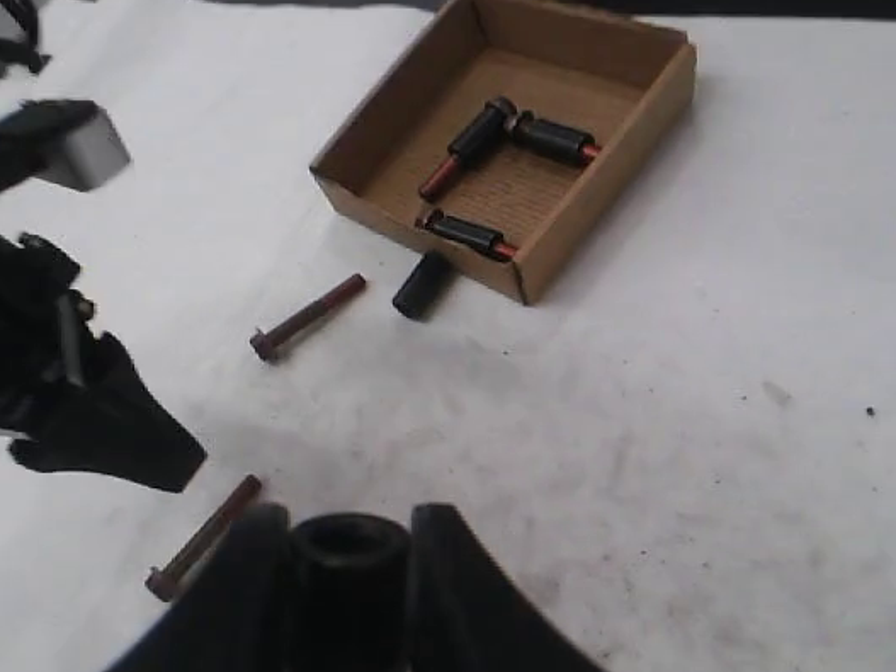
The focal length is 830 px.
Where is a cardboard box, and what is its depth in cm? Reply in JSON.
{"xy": [618, 167], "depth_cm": 42.4}
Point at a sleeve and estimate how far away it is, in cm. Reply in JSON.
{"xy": [347, 642], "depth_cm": 10.5}
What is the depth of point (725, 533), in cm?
34.3
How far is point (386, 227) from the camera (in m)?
0.473
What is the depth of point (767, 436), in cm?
35.6
